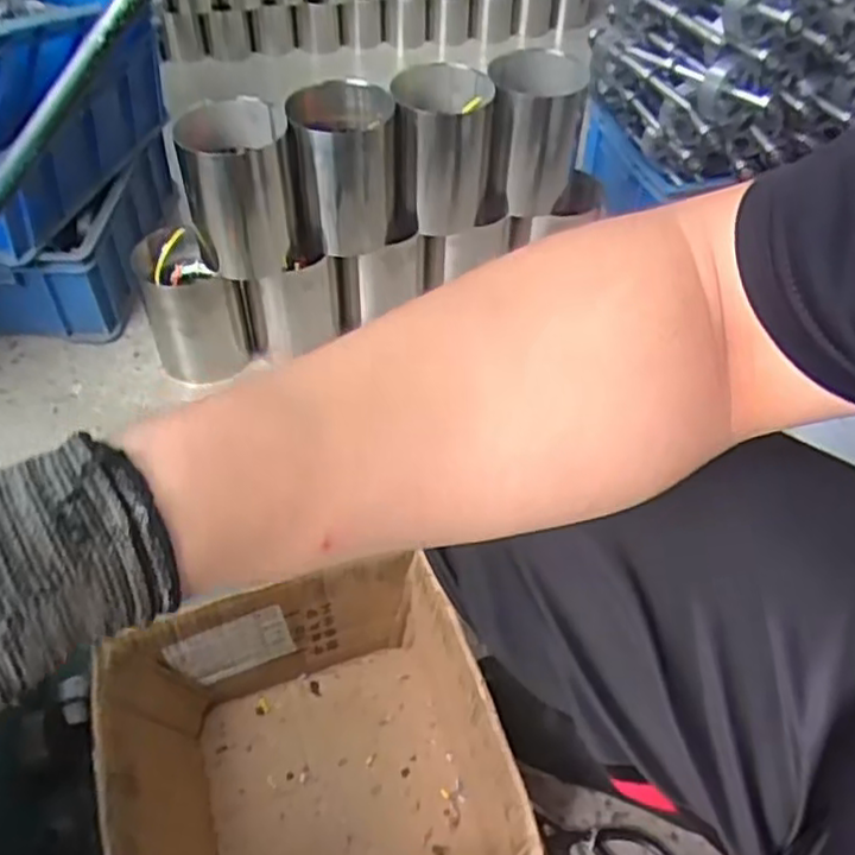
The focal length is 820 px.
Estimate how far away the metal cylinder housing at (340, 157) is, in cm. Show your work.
Edges: (339, 79), (343, 258)
Physical size ≈ 21.0 cm
Size in the image = √((343 - 339)² + (258 - 79)²) = 179 px
Depth = focal length × physical size / size in the image = 820 × 21.0 / 179 = 96.2 cm
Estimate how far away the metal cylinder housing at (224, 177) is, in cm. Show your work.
Edges: (217, 101), (257, 280)
Physical size ≈ 20.6 cm
Size in the image = √((257 - 217)² + (280 - 101)²) = 183 px
Depth = focal length × physical size / size in the image = 820 × 20.6 / 183 = 92.3 cm
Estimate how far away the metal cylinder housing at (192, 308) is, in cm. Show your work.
Edges: (167, 227), (214, 384)
Physical size ≈ 20.6 cm
Size in the image = √((214 - 167)² + (384 - 227)²) = 164 px
Depth = focal length × physical size / size in the image = 820 × 20.6 / 164 = 103.0 cm
